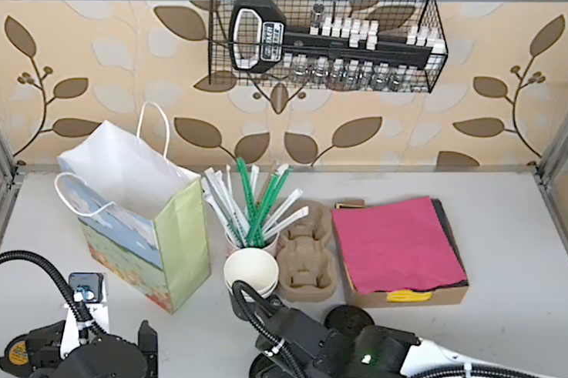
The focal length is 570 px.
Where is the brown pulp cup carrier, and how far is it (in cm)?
(307, 260), 101.6 cm
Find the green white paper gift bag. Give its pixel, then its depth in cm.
(146, 215), 81.7 cm
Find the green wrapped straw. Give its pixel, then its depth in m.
(255, 215), 0.982 m
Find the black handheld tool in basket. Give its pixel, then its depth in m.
(259, 40), 0.860 m
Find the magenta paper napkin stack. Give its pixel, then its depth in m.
(403, 245), 1.048 m
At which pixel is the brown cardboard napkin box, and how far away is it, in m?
(441, 294), 0.993 m
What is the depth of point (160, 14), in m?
0.983
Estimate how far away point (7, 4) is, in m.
0.977
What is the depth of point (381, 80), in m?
0.894
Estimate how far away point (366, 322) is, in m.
0.973
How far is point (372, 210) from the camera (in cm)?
109.6
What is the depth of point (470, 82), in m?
1.097
